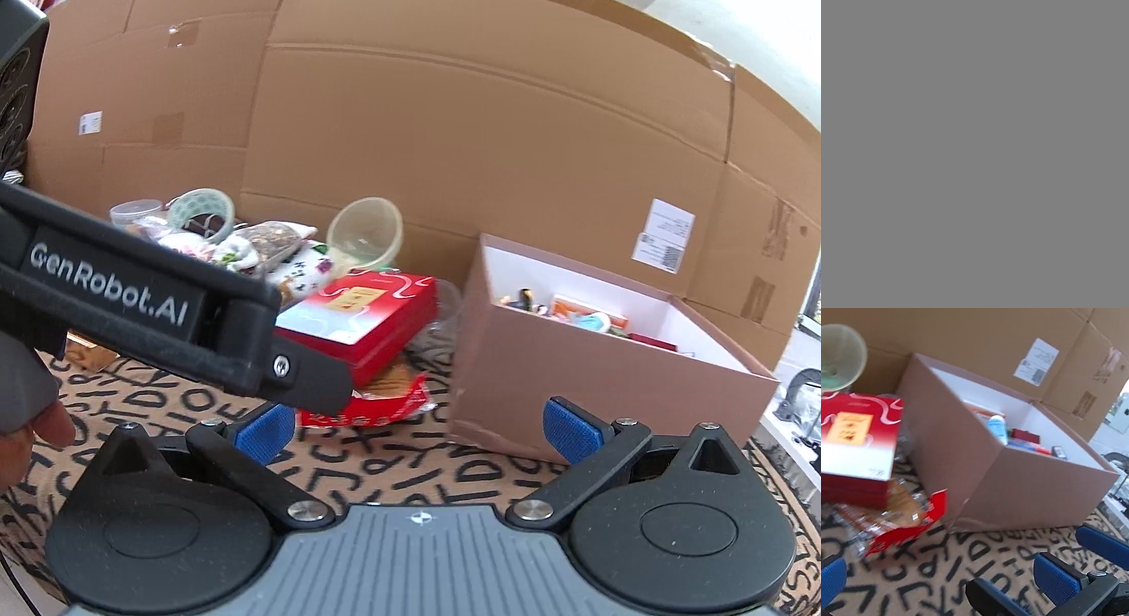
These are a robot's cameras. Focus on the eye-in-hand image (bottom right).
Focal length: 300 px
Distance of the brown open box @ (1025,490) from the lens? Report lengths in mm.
333mm
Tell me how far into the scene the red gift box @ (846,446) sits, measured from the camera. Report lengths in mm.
267mm
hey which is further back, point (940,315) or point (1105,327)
Point (1105,327)
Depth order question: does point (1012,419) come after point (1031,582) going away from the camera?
Yes
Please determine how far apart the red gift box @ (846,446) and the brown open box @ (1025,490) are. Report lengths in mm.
197mm
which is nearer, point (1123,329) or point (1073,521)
Point (1073,521)
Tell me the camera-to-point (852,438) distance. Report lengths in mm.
277mm
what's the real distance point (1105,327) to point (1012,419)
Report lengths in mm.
328mm
